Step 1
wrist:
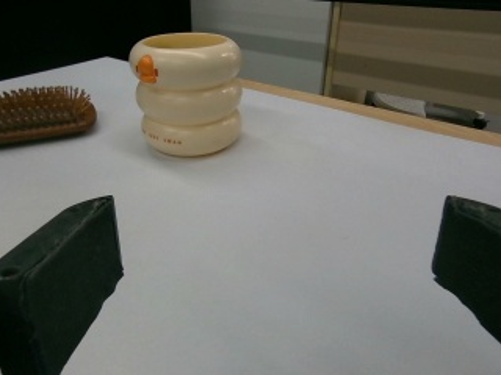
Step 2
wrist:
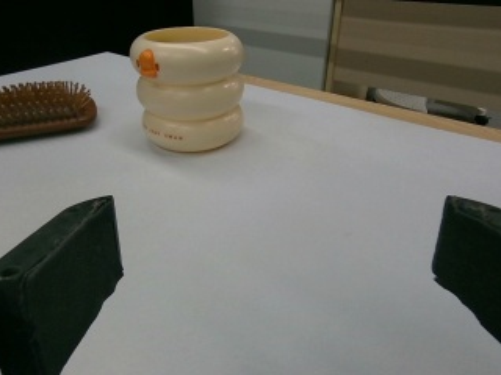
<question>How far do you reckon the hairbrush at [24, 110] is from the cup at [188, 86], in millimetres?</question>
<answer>194</answer>
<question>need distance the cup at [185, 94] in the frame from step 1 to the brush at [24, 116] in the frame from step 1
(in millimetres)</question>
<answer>190</answer>
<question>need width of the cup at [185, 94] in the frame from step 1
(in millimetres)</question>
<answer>95</answer>
